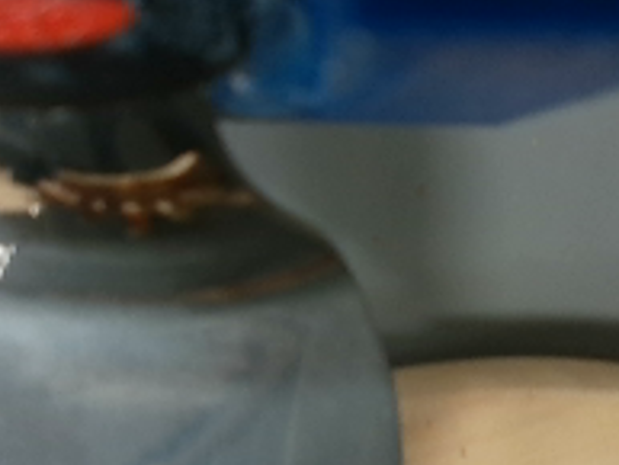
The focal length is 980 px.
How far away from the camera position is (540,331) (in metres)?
0.143

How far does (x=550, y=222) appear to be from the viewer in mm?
136

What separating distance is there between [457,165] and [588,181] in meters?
0.019

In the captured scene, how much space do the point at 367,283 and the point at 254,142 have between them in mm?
26

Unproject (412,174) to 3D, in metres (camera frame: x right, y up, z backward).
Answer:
(0.014, 0.008, -0.132)

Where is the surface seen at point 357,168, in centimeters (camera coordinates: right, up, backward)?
(0.6, 0.9, -13.1)

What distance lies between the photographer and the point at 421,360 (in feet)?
0.469

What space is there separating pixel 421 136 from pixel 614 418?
0.045m

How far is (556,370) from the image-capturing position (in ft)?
0.427

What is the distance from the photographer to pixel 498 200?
13.4cm

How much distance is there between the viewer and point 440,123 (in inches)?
5.04

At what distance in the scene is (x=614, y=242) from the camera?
13.8 cm

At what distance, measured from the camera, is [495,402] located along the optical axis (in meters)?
0.126

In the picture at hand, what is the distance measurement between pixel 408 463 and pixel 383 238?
3.0cm

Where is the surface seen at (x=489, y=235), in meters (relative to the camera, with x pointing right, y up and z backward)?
(0.025, 0.000, -0.136)

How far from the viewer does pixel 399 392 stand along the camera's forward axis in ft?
0.416

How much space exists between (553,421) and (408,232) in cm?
3.1
